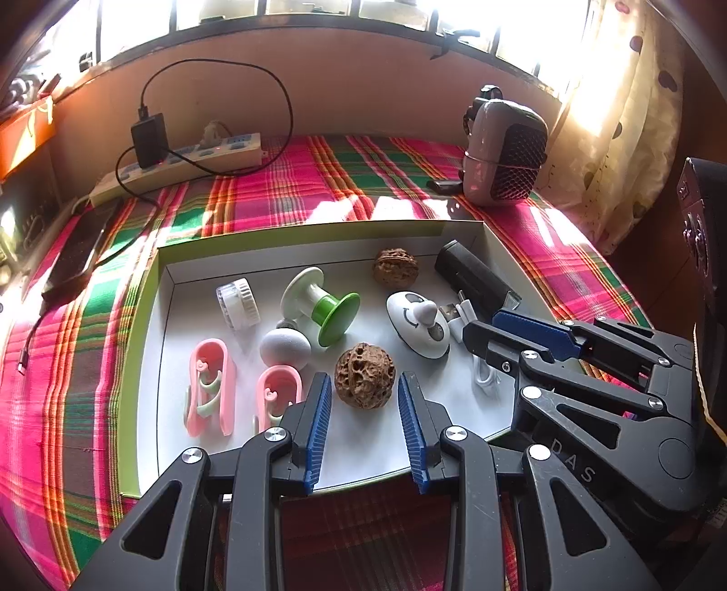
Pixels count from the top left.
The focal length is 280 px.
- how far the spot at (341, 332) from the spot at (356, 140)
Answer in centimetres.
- My estimate is 36.8cm.
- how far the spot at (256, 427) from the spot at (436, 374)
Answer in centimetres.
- My estimate is 10.1cm.
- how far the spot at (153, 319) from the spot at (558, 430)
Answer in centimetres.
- My estimate is 19.7cm.
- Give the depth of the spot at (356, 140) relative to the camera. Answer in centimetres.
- Close to 39.3cm.
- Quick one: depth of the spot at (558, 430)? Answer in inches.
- Maybe 2.5in.
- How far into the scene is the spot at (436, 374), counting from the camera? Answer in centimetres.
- Close to 15.4cm.
